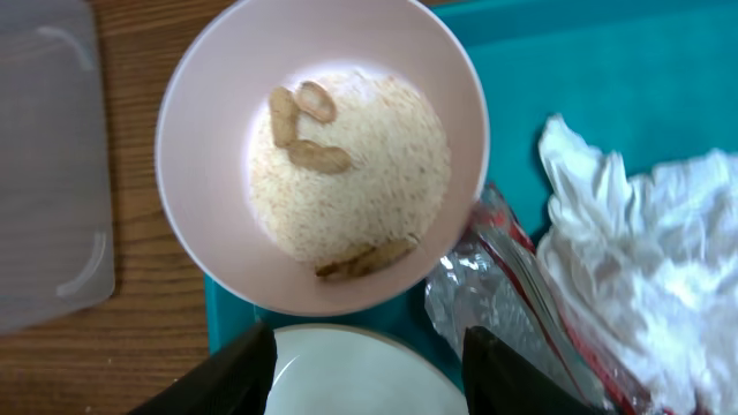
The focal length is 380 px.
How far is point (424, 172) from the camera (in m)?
0.154
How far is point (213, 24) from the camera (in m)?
0.138
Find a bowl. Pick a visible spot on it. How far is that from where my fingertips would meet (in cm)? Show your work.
Where the fingertips would meet: pixel (366, 341), depth: about 9.5 cm
Bowl: pixel (272, 39), depth: about 15.2 cm
Ahead = object depth - fingertip depth = 15.2 - 9.5 = 5.7 cm
Right of the fingertips: about -3.9 cm
Down from the fingertips: about -10.3 cm
Distance = sqrt(ahead^2 + right^2 + down^2) = sqrt(5.7^2 + (-3.9)^2 + (-10.3)^2) = 12.4 cm
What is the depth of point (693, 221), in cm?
13.4
